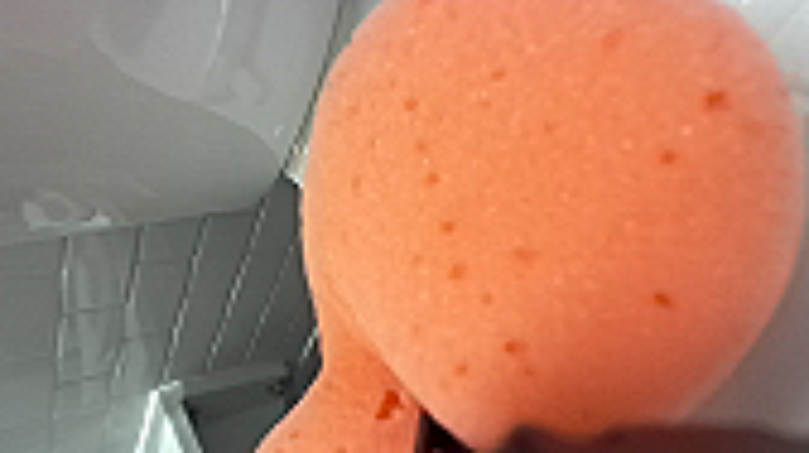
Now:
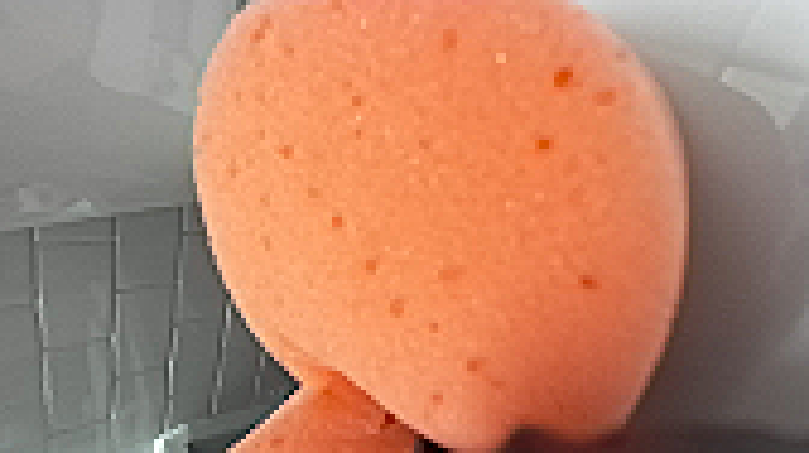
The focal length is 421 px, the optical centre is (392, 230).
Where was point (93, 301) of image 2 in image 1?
[113, 272]
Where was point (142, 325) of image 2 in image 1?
[155, 294]
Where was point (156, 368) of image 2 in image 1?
[162, 332]
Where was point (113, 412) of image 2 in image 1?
[117, 367]
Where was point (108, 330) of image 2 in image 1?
[123, 297]
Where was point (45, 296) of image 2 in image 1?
[69, 268]
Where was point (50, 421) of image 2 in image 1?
[59, 375]
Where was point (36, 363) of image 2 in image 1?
[52, 325]
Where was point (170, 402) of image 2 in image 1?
[170, 362]
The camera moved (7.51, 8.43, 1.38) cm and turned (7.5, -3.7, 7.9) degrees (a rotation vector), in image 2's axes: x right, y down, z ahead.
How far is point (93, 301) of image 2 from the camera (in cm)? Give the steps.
In image 1: (113, 272)
Lens distortion: small
With the camera's turn undone = (113, 272) rotated by (-7.5, 3.7, -7.9) degrees = (156, 362)
Disparity in x = 156 - 93 = 63 px
Pixels from centre = 156 - 392 = -236 px
Depth = (focal length * move right - pixels from centre * move ahead) / disparity = (421 * 7.51 - (-236) * 1.38) / 63 = (3161.71 - (-325.68)) / 63 = 3487.39 / 63 = 55.4 cm
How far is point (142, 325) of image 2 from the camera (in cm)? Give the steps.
In image 1: (155, 294)
Lens distortion: small
With the camera's turn undone = (155, 294) rotated by (-7.5, 3.7, -7.9) degrees = (197, 379)
Disparity in x = 197 - 142 = 55 px
Pixels from centre = 197 - 392 = -195 px
Depth = (focal length * move right - pixels from centre * move ahead) / disparity = (421 * 7.51 - (-195) * 1.38) / 55 = (3161.71 - (-269.1)) / 55 = 3430.81 / 55 = 62.4 cm
